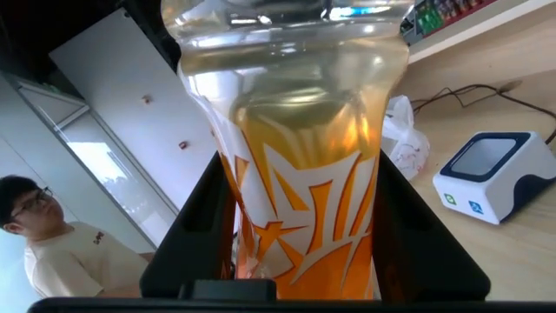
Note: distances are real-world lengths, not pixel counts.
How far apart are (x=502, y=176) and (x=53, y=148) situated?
2443 mm

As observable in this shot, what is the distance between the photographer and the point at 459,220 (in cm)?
40.3

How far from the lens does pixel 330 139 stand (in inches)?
2.97

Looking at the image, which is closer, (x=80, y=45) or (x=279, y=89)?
(x=279, y=89)

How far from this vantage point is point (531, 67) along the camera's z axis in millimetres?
606

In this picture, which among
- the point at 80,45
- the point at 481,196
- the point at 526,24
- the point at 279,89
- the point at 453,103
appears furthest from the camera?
the point at 80,45

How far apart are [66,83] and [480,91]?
144.04 inches

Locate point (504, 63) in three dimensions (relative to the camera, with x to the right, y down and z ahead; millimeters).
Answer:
(525, -223, 648)

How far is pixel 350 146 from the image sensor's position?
7.7 centimetres

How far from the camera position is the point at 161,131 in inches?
124.32

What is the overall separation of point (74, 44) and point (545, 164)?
3.745 meters

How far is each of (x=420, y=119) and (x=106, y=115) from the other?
322.8 cm

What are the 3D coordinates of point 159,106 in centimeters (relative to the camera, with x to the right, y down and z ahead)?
(-127.8, -58.2, 311.6)

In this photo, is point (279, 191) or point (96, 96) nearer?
point (279, 191)

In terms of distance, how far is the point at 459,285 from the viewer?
2.54 inches

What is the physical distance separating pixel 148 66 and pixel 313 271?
11.266ft

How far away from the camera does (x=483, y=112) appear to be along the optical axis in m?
0.609

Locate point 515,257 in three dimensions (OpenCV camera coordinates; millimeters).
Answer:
(259, 106, 307)

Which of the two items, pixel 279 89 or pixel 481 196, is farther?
pixel 481 196

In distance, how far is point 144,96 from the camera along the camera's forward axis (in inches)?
121.12

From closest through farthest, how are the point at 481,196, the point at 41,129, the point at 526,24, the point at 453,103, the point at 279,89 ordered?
the point at 279,89, the point at 481,196, the point at 526,24, the point at 453,103, the point at 41,129

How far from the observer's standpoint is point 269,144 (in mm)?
76

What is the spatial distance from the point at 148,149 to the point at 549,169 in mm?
3339
